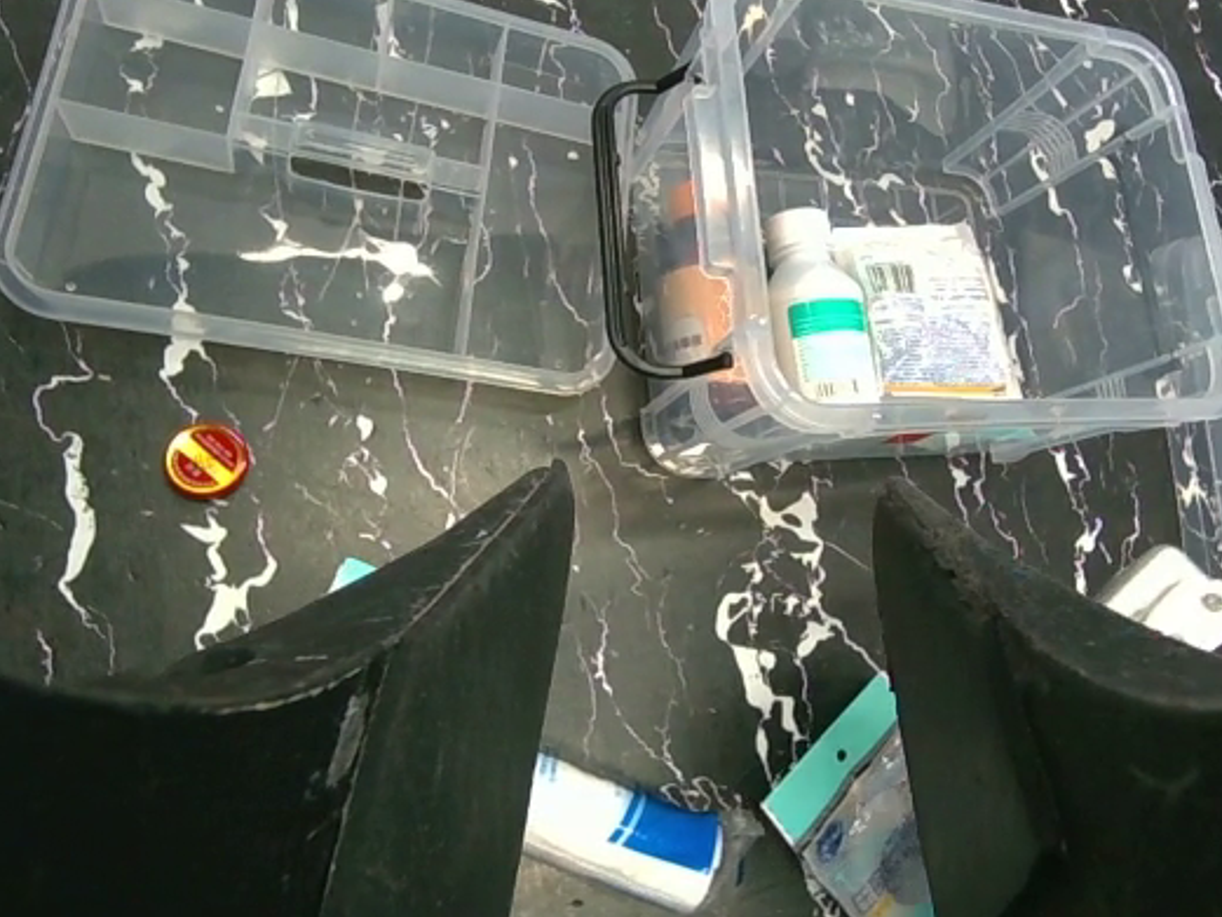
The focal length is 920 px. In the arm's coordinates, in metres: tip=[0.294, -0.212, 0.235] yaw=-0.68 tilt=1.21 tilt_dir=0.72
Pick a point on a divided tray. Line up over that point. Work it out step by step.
Divided tray: at (139, 261)
Spot straight below the gripper: (480, 596)
Offset right in the picture ≈ -0.129 m
Offset up in the picture ≈ 0.110 m
Picture right, in the arm's axes = (cos(yaw), sin(yaw)) = (cos(-0.68), sin(-0.68)) = (0.778, -0.629)
Picture up, in the arm's axes = (-sin(yaw), cos(yaw)) = (0.629, 0.778)
Move = offset right × picture right + offset up × picture up = -0.129 × (0.778, -0.629) + 0.110 × (0.629, 0.778) = (-0.031, 0.167) m
Target = tip + move = (0.294, -0.212) + (-0.031, 0.167) = (0.263, -0.045) m
Distance to move = √((-0.031)² + 0.167²) = 0.170 m
Lined up before moving (within 0.02 m)? 0.170 ≥ 0.02, so no
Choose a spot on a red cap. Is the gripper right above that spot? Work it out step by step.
Red cap: at (207, 456)
Spot straight below the gripper: (480, 596)
Offset right in the picture ≈ -0.096 m
Offset up in the picture ≈ 0.042 m
Picture right, in the arm's axes = (cos(yaw), sin(yaw)) = (cos(-0.68), sin(-0.68)) = (0.778, -0.629)
Picture up, in the arm's axes = (-sin(yaw), cos(yaw)) = (0.629, 0.778)
Move = offset right × picture right + offset up × picture up = -0.096 × (0.778, -0.629) + 0.042 × (0.629, 0.778) = (-0.048, 0.093) m
Target = tip + move = (0.294, -0.212) + (-0.048, 0.093) = (0.246, -0.119) m
Distance to move = √((-0.048)² + 0.093²) = 0.105 m
Lined up (within 0.02 m)? 0.105 ≥ 0.02, so no
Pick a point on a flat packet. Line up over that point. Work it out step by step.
Flat packet: at (927, 308)
Spot straight below the gripper: (480, 596)
Offset right in the picture ≈ 0.182 m
Offset up in the picture ≈ 0.132 m
Picture right, in the arm's axes = (cos(yaw), sin(yaw)) = (cos(-0.68), sin(-0.68)) = (0.778, -0.629)
Picture up, in the arm's axes = (-sin(yaw), cos(yaw)) = (0.629, 0.778)
Move = offset right × picture right + offset up × picture up = 0.182 × (0.778, -0.629) + 0.132 × (0.629, 0.778) = (0.225, -0.012) m
Target = tip + move = (0.294, -0.212) + (0.225, -0.012) = (0.519, -0.224) m
Distance to move = √(0.225² + (-0.012)²) = 0.225 m
Lined up before moving (within 0.02 m)? 0.225 ≥ 0.02, so no
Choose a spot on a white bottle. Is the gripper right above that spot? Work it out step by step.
White bottle: at (817, 308)
Spot straight below the gripper: (480, 596)
Offset right in the picture ≈ 0.118 m
Offset up in the picture ≈ 0.116 m
Picture right, in the arm's axes = (cos(yaw), sin(yaw)) = (cos(-0.68), sin(-0.68)) = (0.778, -0.629)
Picture up, in the arm's axes = (-sin(yaw), cos(yaw)) = (0.629, 0.778)
Move = offset right × picture right + offset up × picture up = 0.118 × (0.778, -0.629) + 0.116 × (0.629, 0.778) = (0.165, 0.016) m
Target = tip + move = (0.294, -0.212) + (0.165, 0.016) = (0.459, -0.196) m
Distance to move = √(0.165² + 0.016²) = 0.166 m
Lined up (within 0.02 m)? 0.166 ≥ 0.02, so no
